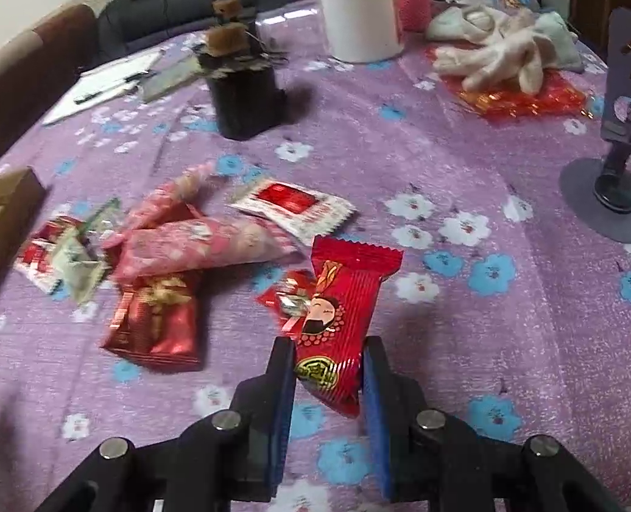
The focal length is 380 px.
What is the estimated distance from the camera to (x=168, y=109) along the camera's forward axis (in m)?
0.381

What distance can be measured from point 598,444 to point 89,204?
388 mm

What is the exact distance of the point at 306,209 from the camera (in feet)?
0.708

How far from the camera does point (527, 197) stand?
204 mm

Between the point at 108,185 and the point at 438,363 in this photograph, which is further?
the point at 108,185

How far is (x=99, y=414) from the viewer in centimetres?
16.5

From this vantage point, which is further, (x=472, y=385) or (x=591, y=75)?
(x=591, y=75)

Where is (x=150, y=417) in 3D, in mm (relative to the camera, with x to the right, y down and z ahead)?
(-83, 80, 161)

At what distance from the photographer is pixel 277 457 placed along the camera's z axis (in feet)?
0.236

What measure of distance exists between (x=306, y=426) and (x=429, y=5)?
481mm

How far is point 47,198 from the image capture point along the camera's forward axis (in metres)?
0.317

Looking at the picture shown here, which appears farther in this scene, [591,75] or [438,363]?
[591,75]

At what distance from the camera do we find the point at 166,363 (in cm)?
17.3

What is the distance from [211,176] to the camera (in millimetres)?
269

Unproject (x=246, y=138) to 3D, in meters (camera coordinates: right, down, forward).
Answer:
(-0.057, -0.096, 0.293)

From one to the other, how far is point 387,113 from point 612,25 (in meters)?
0.171

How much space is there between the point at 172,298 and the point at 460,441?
0.154m

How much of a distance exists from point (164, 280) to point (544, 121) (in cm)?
29.2

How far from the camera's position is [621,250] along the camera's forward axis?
0.168 metres

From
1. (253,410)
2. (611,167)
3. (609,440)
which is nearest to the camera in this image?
(253,410)

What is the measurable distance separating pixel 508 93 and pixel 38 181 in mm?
469

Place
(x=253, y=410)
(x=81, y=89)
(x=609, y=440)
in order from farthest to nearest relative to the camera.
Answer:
(x=81, y=89)
(x=609, y=440)
(x=253, y=410)

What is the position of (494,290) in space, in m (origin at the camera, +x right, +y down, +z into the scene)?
(0.090, 0.018, 0.172)
